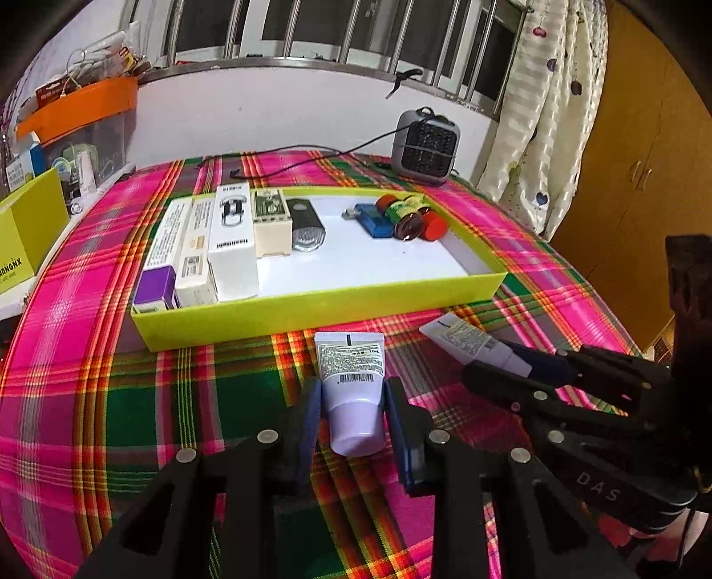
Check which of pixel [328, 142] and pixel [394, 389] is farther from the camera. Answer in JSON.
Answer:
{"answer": "pixel [328, 142]"}
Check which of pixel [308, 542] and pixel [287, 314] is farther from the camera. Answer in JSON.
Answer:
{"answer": "pixel [287, 314]"}
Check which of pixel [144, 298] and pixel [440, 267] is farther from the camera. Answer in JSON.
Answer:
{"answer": "pixel [440, 267]"}
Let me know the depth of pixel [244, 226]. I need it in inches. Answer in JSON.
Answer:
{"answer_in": 6.4}
